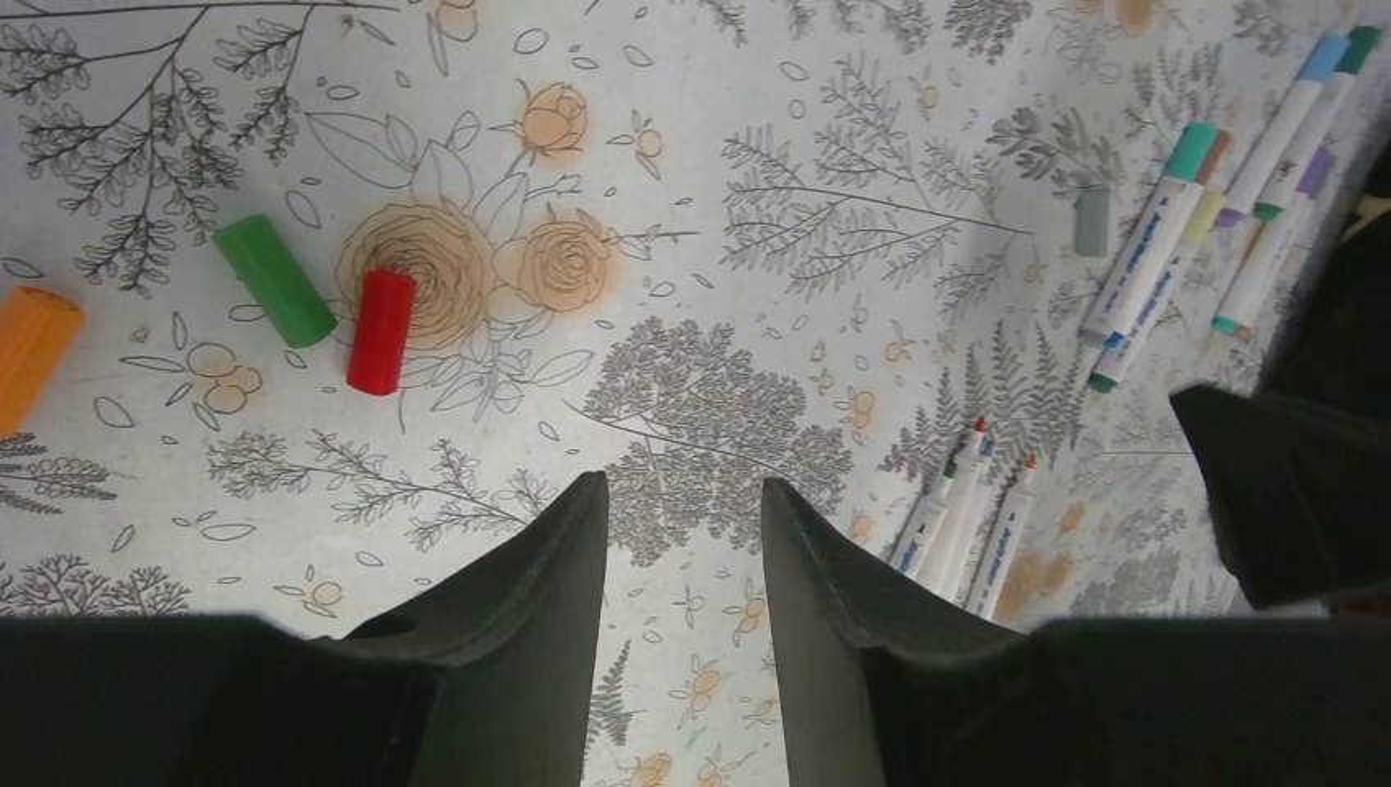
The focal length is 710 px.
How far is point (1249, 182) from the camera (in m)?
0.389
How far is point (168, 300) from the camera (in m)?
0.157
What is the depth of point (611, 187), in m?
0.204
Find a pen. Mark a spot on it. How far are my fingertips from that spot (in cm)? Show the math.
Where the fingertips would meet: pixel (688, 490), depth ≈ 14.9 cm
Pen: pixel (1137, 269), depth ≈ 34.9 cm
Forward = object depth - fingertip depth = 34.9 - 14.9 = 20.0 cm
Right of the fingertips ≈ 22.1 cm
Down from the fingertips ≈ -8.4 cm
Total distance = √(forward² + right² + down²) = √(20.0² + 22.1² + (-8.4)²) = 31.0 cm
